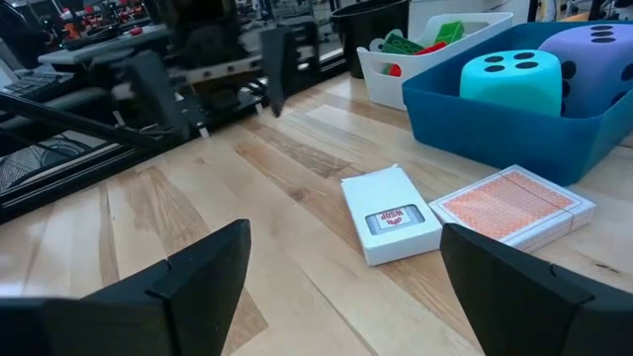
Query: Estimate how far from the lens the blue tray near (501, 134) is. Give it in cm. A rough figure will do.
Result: It's 28cm away.
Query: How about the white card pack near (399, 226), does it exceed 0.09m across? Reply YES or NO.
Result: NO.
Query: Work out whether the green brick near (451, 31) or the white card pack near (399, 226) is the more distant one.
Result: Farther: the green brick
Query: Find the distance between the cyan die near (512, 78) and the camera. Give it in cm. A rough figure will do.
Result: Depth: 27cm.
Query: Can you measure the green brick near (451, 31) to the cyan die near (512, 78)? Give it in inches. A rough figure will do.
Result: Estimated: 11in.
